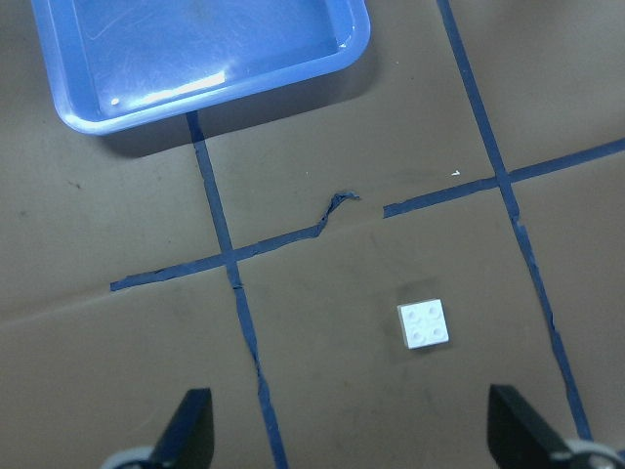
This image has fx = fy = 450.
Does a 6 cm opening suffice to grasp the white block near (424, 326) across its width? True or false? True
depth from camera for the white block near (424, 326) ~34.9 cm
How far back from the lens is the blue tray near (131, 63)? ~40.0 cm
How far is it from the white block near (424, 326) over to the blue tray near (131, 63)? ~33.5 cm
